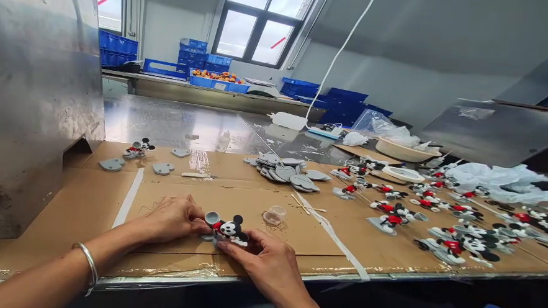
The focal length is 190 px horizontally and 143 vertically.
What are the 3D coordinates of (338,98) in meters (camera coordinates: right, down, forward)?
(1.023, -1.261, 3.960)

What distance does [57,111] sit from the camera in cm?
21.4

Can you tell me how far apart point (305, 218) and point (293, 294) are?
0.209 metres

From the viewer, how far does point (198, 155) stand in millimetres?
532

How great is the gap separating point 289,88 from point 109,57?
9.244 ft

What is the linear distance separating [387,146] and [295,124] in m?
0.455

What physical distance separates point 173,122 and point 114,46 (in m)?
0.869

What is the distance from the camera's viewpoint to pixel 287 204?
45.7cm

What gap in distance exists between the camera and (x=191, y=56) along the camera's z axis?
2.375 m

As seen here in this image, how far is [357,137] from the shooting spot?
1.199 m

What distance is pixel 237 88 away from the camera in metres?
1.227

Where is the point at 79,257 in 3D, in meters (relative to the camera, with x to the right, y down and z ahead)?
(-0.191, 0.143, 0.143)

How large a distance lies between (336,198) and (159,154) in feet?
1.572

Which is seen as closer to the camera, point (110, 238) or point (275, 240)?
point (110, 238)

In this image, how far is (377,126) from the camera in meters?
1.320

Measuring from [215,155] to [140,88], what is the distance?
1014mm

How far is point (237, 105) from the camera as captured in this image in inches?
53.13

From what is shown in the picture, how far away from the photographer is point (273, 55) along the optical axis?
3.288 meters

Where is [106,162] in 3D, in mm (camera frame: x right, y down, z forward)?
(-366, 26, 342)
